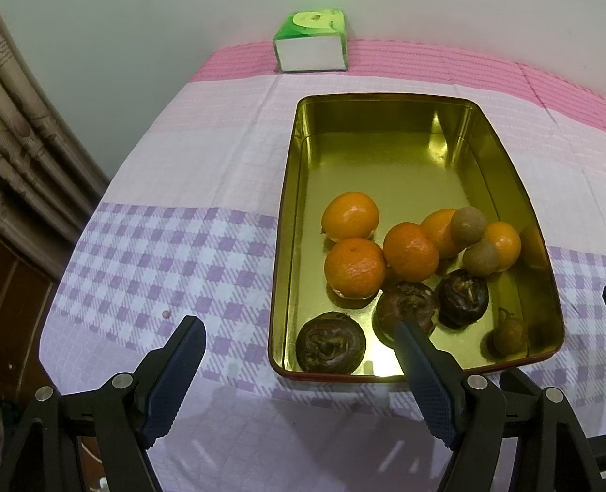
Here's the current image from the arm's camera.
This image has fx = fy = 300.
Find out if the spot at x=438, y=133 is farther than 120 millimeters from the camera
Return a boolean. true
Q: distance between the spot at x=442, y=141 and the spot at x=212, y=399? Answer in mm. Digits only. 304
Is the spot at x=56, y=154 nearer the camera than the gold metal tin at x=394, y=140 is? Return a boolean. false
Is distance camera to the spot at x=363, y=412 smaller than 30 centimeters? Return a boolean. true
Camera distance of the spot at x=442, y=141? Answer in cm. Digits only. 26.5
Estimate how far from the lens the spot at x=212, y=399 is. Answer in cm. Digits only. 17.6
